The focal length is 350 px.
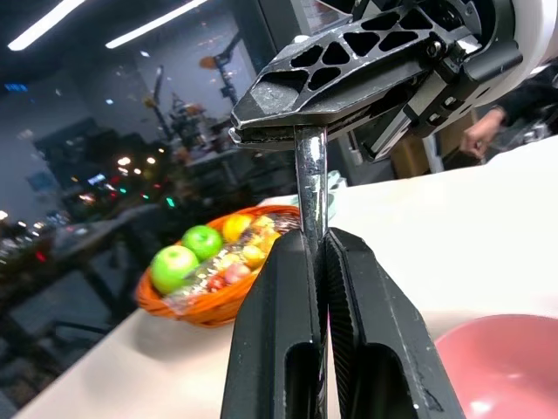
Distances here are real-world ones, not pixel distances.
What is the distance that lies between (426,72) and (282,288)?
8.8 cm

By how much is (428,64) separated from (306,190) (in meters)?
0.057

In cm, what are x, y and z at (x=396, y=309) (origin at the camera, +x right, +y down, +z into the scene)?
(2.2, 1.9, 6.6)

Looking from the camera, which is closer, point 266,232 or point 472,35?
point 472,35

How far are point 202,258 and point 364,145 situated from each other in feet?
1.235

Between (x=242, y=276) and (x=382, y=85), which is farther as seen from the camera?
(x=242, y=276)

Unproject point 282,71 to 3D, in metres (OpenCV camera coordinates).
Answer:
(0.001, -0.041, 0.100)

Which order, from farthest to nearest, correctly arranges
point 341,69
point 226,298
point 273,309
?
point 226,298, point 341,69, point 273,309

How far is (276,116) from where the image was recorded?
94mm

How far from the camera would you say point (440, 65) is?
0.354 ft

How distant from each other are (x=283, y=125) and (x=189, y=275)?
366mm

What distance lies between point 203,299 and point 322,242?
0.308m

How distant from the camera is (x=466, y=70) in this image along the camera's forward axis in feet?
0.340

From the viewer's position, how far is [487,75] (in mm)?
106

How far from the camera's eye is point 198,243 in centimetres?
50.0

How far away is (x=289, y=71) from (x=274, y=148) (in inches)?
0.92

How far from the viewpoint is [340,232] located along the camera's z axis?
0.097m

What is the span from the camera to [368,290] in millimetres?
69

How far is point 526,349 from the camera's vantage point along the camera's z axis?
0.242 metres

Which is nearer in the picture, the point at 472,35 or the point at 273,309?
the point at 273,309

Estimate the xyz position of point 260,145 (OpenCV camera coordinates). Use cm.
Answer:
(-0.6, -2.0, 10.5)

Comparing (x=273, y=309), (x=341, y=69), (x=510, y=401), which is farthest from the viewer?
(x=510, y=401)

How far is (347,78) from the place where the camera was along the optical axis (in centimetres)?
9.7
